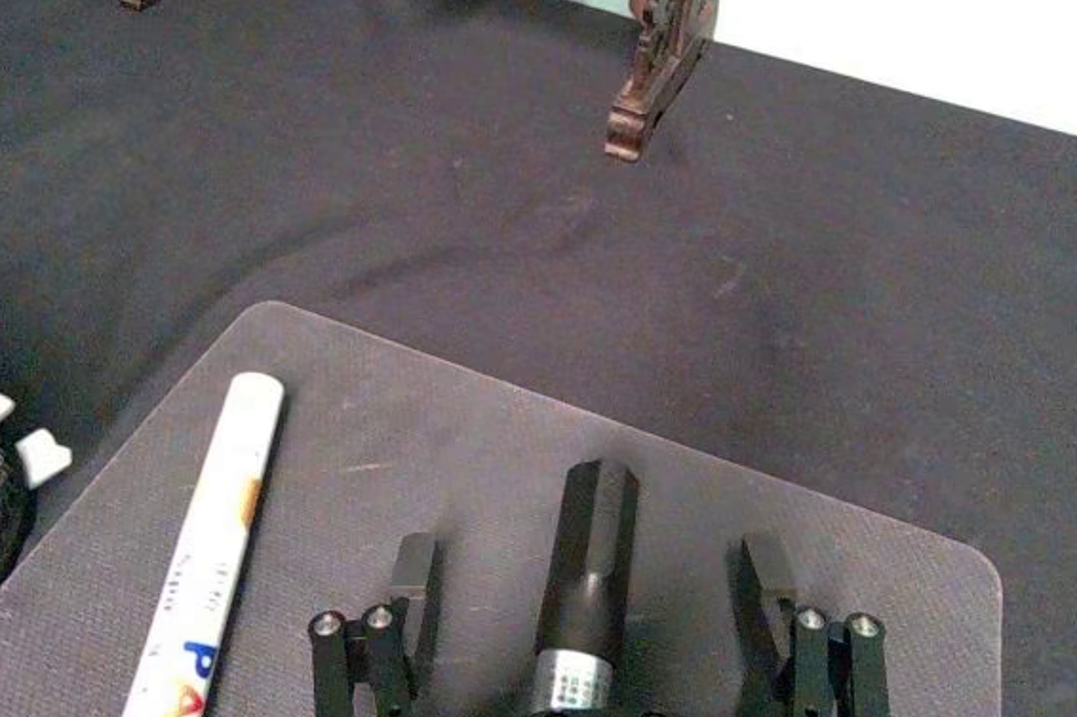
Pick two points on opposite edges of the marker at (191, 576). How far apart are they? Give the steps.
True size ≈ 1.6 cm
Edges: (167, 569), (235, 589)
Size in the image = √((235 − 167)² + (589 − 569)²) = 71 px
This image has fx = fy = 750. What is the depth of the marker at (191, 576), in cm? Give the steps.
Distance = focal length × true size ÷ size in the image = 750 × 1.6 ÷ 71 = 16.9 cm
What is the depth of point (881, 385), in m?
0.23
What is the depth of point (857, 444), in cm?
21.2
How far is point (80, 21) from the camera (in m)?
0.34
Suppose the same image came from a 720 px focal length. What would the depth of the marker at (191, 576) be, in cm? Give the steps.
Distance = focal length × true size ÷ size in the image = 720 × 1.6 ÷ 71 = 16.2 cm
